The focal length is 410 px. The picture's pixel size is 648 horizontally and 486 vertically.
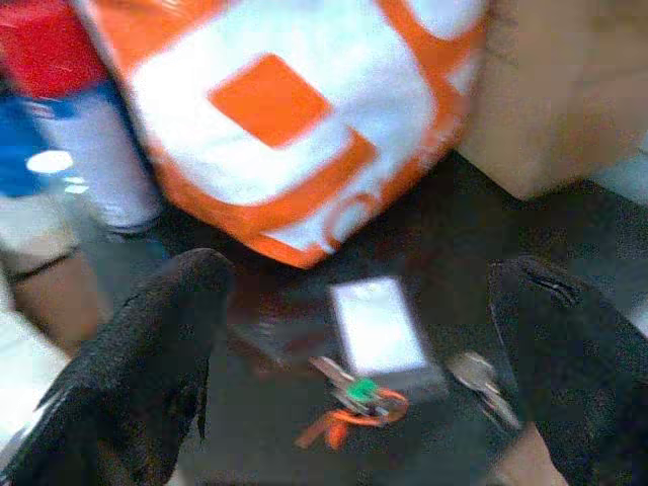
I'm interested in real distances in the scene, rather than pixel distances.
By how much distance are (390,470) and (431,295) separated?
13.7 centimetres

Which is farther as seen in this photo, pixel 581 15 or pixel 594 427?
pixel 581 15

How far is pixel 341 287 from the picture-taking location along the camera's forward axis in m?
0.346

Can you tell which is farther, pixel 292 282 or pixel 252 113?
pixel 292 282

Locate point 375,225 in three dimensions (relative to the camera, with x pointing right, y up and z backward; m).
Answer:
(0.045, 0.018, -0.396)

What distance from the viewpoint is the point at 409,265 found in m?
0.360

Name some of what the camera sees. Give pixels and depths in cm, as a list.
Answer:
- white tag (379, 330): 31.3 cm

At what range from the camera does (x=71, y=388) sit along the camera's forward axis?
5.5 cm

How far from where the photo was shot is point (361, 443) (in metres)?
0.267

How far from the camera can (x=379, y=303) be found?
1.088 feet

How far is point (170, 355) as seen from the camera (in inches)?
2.64

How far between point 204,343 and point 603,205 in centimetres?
44.2

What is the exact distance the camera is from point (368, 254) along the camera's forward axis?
371 mm

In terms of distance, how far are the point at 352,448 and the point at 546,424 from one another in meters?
0.215

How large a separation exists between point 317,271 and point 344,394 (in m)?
0.112

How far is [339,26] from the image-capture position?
0.863 ft

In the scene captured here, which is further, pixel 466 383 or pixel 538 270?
pixel 466 383

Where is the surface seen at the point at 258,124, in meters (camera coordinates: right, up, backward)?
(-0.046, 0.080, -0.274)
